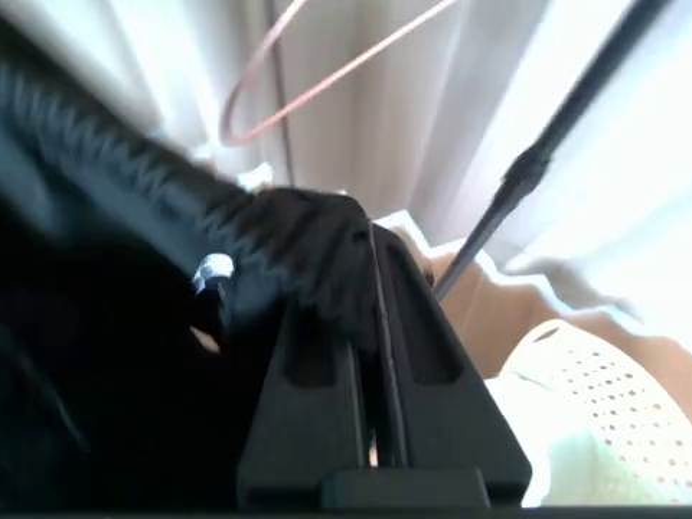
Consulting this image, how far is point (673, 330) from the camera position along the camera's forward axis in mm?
1257

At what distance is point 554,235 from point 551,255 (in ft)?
0.42

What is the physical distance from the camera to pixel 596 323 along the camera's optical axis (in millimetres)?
1309

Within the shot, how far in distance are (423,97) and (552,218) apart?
38.0cm

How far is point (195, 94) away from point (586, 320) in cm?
115.3

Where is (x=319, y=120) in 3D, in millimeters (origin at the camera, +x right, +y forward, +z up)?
(-56, 1003, 297)

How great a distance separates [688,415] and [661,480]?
366 millimetres

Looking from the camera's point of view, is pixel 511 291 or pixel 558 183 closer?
pixel 558 183

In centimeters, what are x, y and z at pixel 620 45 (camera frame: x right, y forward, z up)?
(18.5, 32.6, 14.4)

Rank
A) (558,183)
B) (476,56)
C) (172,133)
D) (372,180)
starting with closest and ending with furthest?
(476,56) → (558,183) → (372,180) → (172,133)

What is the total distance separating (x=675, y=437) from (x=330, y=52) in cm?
96.7

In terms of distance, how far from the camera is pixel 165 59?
100.7 centimetres

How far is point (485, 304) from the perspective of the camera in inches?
51.61

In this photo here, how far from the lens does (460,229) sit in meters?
1.20

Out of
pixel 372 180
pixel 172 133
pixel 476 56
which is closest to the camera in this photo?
pixel 476 56

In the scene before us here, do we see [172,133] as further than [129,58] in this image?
Yes

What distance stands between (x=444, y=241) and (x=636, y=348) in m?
0.59

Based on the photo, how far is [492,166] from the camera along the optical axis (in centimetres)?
91.7

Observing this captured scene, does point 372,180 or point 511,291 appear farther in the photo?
point 511,291

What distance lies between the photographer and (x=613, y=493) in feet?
3.46

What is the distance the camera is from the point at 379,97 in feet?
2.85

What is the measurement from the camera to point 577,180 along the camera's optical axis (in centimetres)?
88.3

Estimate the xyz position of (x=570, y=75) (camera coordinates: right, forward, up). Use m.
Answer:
(0.331, 0.711, 0.272)
